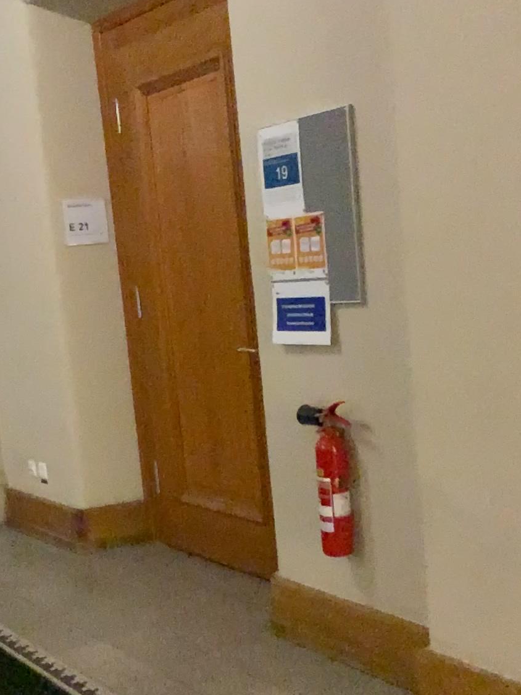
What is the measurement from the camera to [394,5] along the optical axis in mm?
2716

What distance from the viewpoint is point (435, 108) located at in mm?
2636

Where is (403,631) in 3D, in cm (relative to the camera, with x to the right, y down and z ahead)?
(45, 90, 309)

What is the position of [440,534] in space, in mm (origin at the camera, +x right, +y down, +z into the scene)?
(507, 527, 2774)

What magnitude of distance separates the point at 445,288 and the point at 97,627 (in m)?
2.05

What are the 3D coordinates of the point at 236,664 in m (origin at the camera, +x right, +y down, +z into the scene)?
(-0.08, 1.10, 3.39)

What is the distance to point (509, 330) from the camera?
8.28ft

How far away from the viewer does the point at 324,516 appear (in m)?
3.35

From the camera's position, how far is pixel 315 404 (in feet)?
10.8

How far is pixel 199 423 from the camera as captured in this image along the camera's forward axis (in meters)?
4.52

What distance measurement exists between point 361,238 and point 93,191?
6.93 feet

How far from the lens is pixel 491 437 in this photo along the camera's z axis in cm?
262

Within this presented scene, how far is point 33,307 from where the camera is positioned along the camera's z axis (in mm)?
4941

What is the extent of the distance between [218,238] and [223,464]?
39.7 inches

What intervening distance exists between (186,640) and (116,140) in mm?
2460

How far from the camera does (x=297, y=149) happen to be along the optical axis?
3244mm

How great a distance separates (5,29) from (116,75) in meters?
0.58
